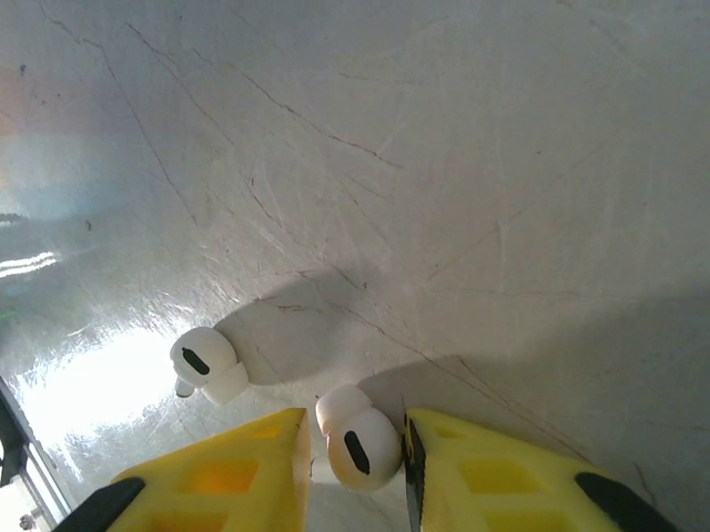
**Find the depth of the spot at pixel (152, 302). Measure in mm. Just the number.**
141

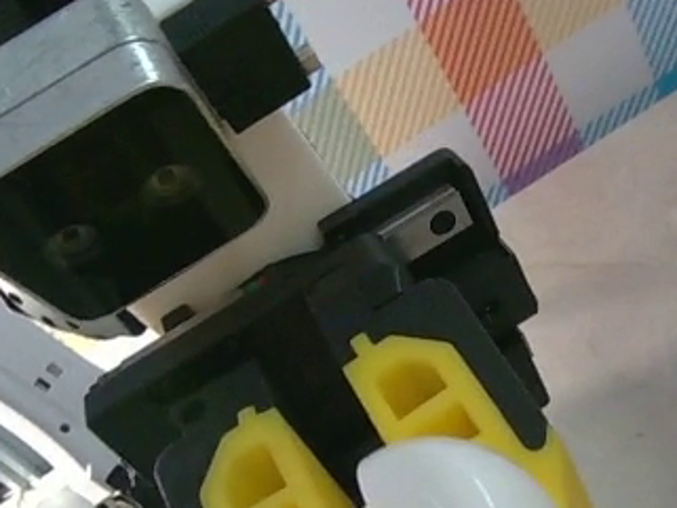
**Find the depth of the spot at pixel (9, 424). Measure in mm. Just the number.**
468

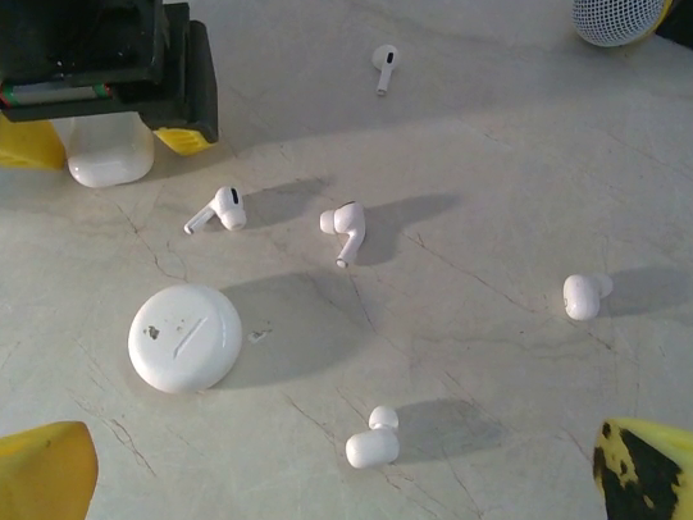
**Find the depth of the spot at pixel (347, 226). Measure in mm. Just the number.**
248

